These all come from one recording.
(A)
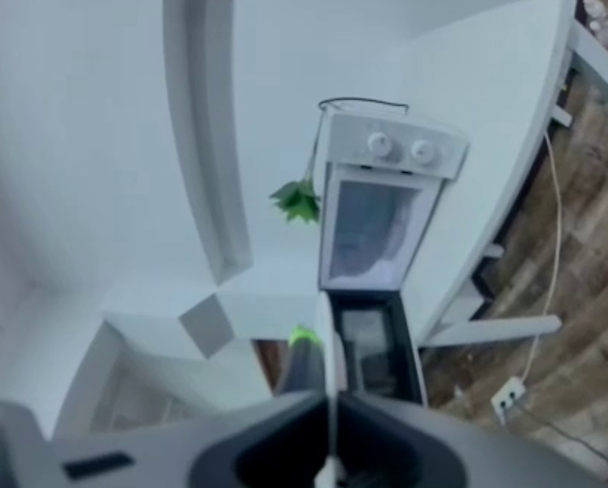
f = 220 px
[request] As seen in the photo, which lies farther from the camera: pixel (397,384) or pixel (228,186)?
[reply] Pixel (228,186).
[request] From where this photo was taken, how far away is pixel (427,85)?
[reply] Approx. 17.9 in.
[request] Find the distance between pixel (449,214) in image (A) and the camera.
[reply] Approx. 15.1 in.
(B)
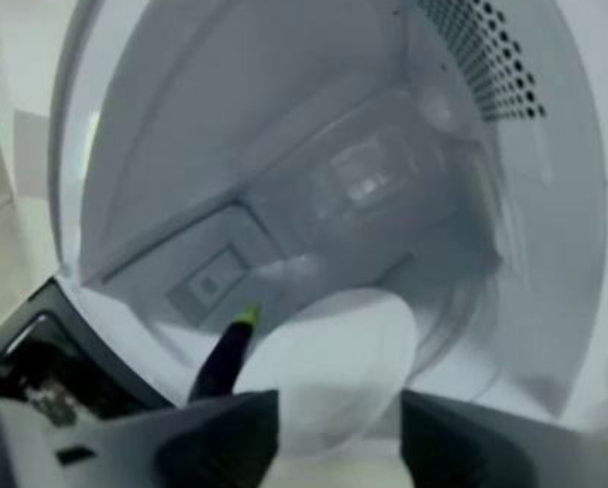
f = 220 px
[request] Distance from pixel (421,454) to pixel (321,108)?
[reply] Approx. 11.6 in.
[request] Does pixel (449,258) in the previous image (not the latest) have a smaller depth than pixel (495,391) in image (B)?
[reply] No.
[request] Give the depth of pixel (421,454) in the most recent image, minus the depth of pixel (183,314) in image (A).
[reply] -33.5 in.
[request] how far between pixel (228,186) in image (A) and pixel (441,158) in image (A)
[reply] Approx. 31.3 in.
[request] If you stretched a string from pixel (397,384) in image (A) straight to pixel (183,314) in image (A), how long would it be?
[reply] Approx. 35.0 in.
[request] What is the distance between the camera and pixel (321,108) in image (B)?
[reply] Approx. 9.4 in.
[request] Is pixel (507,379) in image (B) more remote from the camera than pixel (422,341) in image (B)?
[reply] No.
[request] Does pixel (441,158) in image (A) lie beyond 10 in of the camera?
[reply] Yes.
